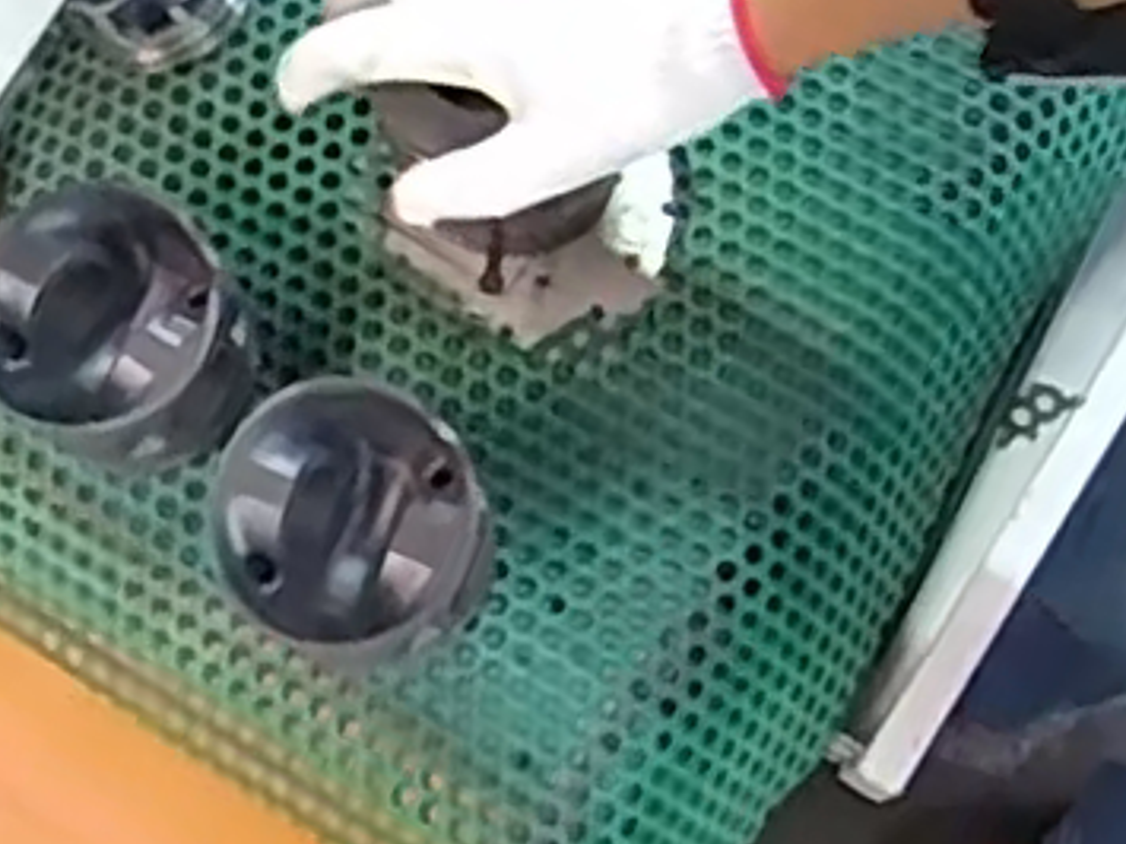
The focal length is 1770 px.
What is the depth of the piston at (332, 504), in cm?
61.0
